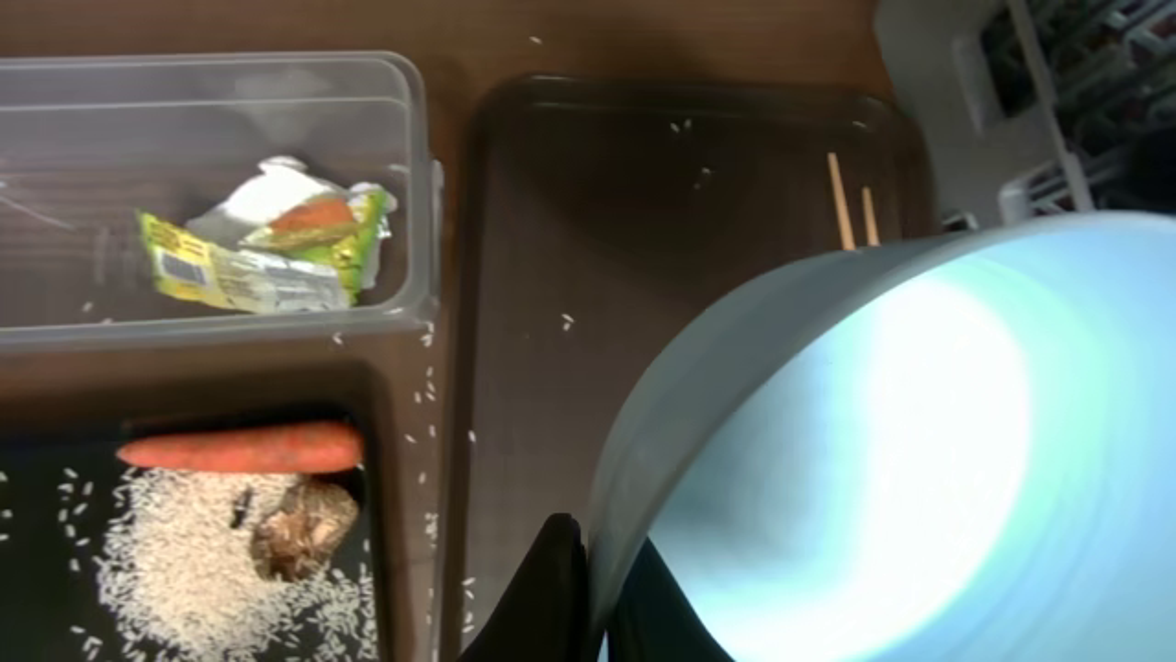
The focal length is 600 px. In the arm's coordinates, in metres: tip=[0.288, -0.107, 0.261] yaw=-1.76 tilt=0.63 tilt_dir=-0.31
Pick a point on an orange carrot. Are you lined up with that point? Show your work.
Orange carrot: pixel (304, 447)
Spot straight below the gripper: (552, 461)
Error right in the image: about -0.136 m
Error up in the image: about 0.008 m
Image right, in the arm's axes = (cos(yaw), sin(yaw)) = (cos(-1.76), sin(-1.76)) = (-0.188, -0.982)
Image up, in the arm's axes = (-sin(yaw), cos(yaw)) = (0.982, -0.188)
Move = error right * image right + error up * image up = -0.136 * (-0.188, -0.982) + 0.008 * (0.982, -0.188) = (0.033, 0.132) m
Target = tip + move = (0.288, -0.107) + (0.033, 0.132) = (0.321, 0.025) m
Length of the move = sqrt(0.033^2 + 0.132^2) = 0.136 m
Lined up (within 0.02 m)? 0.136 >= 0.02, so no
